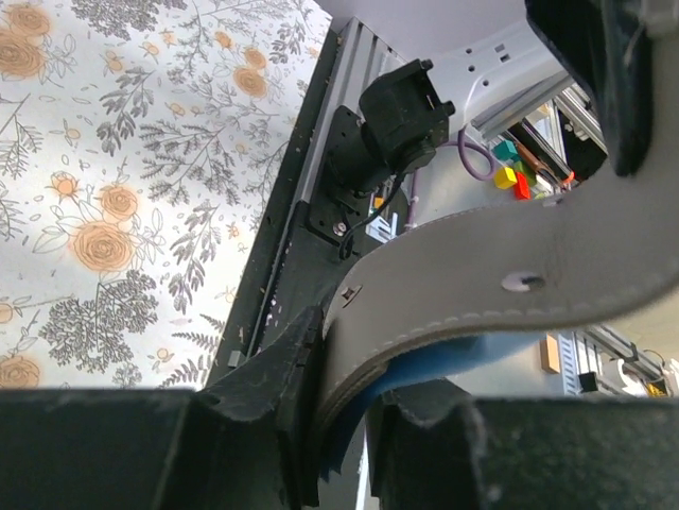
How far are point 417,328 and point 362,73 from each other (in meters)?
0.630

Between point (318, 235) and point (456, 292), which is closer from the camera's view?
point (456, 292)

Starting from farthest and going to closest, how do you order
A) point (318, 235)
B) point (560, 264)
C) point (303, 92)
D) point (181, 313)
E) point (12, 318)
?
point (303, 92) > point (318, 235) > point (181, 313) > point (12, 318) > point (560, 264)

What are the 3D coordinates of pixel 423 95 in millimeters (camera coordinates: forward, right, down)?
(421, 78, -147)

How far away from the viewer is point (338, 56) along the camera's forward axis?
25.30 inches

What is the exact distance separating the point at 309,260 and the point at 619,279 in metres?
0.395

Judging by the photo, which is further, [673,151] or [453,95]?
[453,95]

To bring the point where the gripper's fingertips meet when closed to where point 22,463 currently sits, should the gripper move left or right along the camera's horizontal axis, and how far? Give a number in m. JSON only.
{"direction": "left", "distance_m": 0.022}

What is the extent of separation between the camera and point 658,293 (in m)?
0.058

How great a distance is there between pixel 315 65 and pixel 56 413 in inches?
24.37

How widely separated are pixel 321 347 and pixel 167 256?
0.950 ft

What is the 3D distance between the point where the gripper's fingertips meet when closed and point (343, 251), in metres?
0.331

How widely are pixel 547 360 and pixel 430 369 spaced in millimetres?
622

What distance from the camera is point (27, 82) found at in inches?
14.02

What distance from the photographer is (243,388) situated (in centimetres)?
8.2

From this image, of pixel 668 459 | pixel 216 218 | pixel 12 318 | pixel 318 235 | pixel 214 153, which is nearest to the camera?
pixel 668 459

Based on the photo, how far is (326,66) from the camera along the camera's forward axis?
1.998ft

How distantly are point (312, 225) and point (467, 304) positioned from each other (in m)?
0.391

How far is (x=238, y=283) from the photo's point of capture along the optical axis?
396 mm

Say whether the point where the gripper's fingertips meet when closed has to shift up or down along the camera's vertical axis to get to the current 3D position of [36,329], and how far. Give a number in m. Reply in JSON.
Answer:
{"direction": "down", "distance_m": 0.028}

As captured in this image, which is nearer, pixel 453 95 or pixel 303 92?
pixel 453 95

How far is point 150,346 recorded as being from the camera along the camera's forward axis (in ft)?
1.088

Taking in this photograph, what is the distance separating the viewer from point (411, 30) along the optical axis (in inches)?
27.87

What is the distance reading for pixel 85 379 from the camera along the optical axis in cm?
29.8

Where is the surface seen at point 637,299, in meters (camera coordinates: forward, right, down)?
(0.060, 0.040, 0.006)

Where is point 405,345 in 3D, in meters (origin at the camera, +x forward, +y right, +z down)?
(0.080, 0.012, 0.016)

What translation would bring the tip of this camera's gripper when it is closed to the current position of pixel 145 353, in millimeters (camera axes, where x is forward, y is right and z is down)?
(179, -139, 50)
